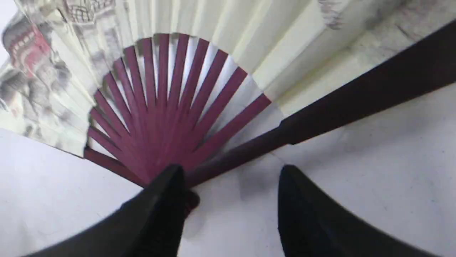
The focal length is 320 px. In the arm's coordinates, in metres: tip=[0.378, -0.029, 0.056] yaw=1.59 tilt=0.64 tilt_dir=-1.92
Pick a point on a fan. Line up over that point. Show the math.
Fan: at (127, 71)
Spot straight below the gripper: (300, 154)
Gap right in the image ≈ -0.132 m
Gap up in the image ≈ 0.043 m
Image right, in the arm's axes = (cos(yaw), sin(yaw)) = (cos(1.59), sin(1.59)) = (-0.019, 1.000)
Image up, in the arm's axes = (-sin(yaw), cos(yaw)) = (-1.000, -0.019)
Move = gap right · image right + gap up · image up = -0.132 · (-0.019, 1.000) + 0.043 · (-1.000, -0.019) = (-0.040, -0.133) m
Target = tip + move = (0.378, -0.029) + (-0.040, -0.133) = (0.338, -0.162) m
Length of the move = √((-0.040)² + (-0.133)²) = 0.139 m
Already lined up (within 0.02 m)? 0.139 ≥ 0.02, so no
